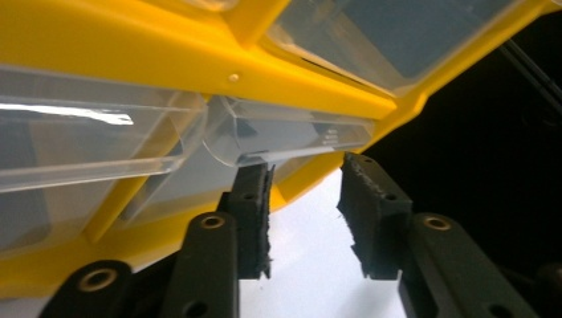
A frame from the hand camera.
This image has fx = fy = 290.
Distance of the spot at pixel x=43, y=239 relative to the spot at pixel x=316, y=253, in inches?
7.7
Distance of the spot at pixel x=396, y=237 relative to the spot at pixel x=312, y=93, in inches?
1.8
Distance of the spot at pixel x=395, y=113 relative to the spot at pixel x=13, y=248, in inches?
6.2
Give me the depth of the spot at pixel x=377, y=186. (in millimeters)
81
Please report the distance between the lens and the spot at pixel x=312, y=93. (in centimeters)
8.4
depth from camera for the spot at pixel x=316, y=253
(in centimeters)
23.5
